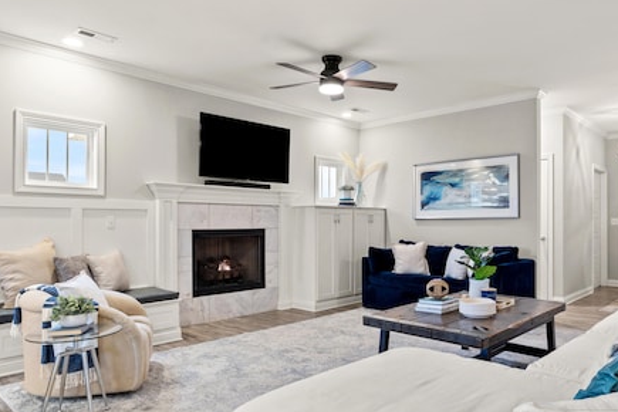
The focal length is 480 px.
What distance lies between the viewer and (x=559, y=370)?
2.01 meters

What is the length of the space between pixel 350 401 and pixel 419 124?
5464 mm

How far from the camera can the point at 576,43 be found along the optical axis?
3968 millimetres

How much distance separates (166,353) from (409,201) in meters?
3.89

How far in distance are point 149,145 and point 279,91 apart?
1616 millimetres

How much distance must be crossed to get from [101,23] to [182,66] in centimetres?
104

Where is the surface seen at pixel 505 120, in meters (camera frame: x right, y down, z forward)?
(2.38, -1.04, 5.69)

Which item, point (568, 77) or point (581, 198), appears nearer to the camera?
point (568, 77)

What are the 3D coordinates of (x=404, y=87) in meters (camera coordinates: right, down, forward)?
(1.08, -1.33, 5.40)

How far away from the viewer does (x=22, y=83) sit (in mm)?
4309

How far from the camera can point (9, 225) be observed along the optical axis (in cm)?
415

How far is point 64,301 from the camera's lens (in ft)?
9.10

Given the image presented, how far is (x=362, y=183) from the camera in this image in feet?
23.6

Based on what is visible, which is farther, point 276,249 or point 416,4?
point 276,249

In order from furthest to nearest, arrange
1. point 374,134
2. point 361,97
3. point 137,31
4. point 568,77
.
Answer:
point 374,134
point 361,97
point 568,77
point 137,31

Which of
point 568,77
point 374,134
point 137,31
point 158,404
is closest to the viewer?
point 158,404

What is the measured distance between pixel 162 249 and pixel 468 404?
395 centimetres

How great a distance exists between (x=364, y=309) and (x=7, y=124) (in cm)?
406

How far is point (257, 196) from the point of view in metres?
5.83

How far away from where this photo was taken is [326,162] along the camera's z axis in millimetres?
6841

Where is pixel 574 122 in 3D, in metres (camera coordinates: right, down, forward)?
(3.77, -1.18, 6.56)

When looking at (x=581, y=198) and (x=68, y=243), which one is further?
(x=581, y=198)

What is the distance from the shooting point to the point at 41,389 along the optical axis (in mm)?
3018
